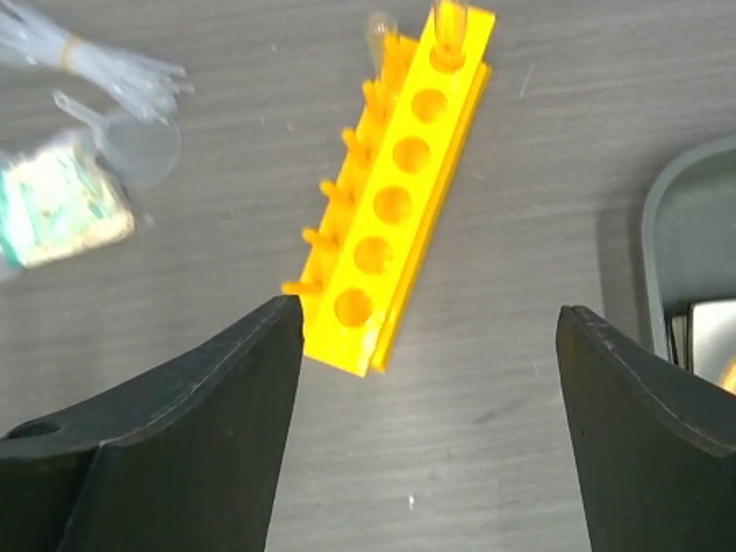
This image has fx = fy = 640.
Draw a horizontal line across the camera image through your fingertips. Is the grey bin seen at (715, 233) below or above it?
above
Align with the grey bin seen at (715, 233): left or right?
right
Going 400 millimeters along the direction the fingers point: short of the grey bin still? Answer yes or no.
no
